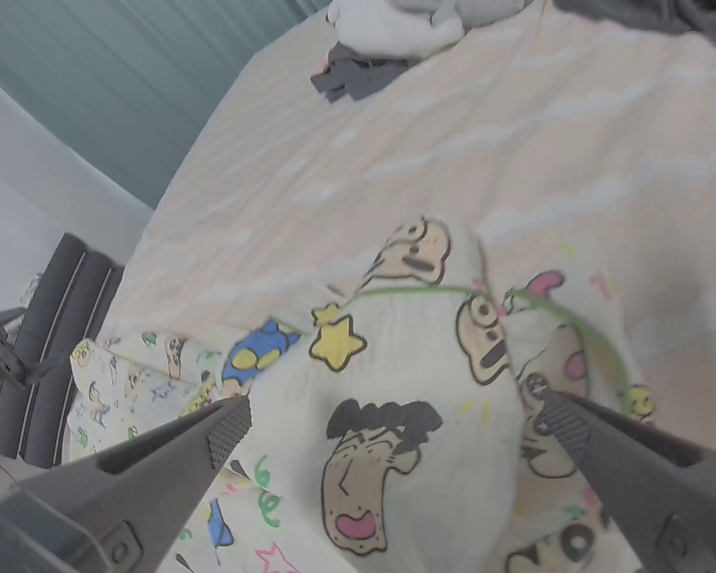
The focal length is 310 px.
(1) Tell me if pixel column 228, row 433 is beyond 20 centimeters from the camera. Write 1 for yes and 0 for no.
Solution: 0
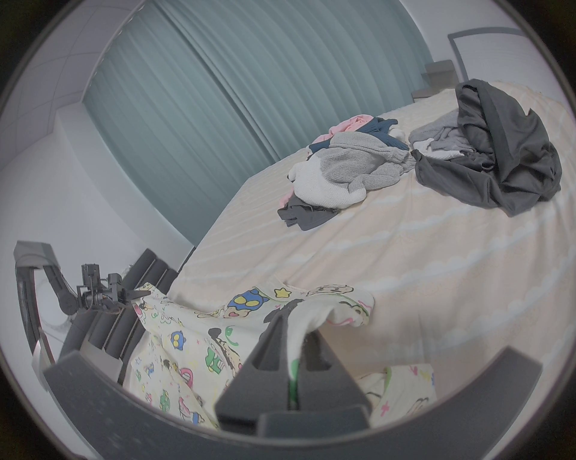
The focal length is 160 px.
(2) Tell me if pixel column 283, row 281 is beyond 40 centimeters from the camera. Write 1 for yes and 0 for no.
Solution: 0
